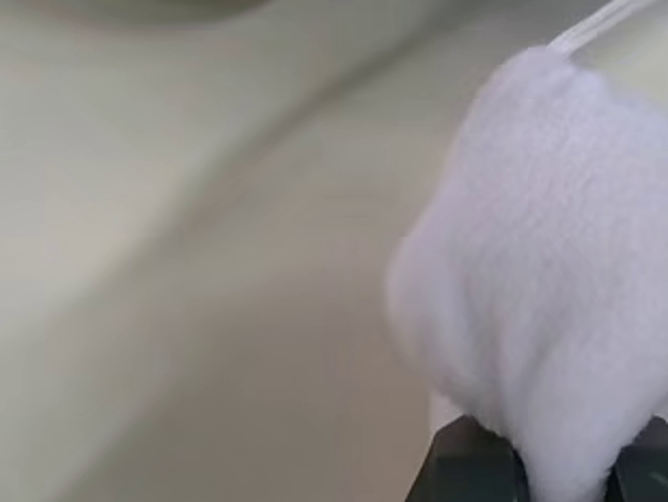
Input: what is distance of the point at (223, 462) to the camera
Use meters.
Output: 0.121
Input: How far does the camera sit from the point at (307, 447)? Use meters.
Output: 0.125
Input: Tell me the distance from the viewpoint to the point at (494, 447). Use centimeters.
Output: 7.1
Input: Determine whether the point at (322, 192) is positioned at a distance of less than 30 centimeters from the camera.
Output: Yes.
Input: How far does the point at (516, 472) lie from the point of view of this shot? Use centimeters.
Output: 6.8
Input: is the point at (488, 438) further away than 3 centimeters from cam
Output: Yes.
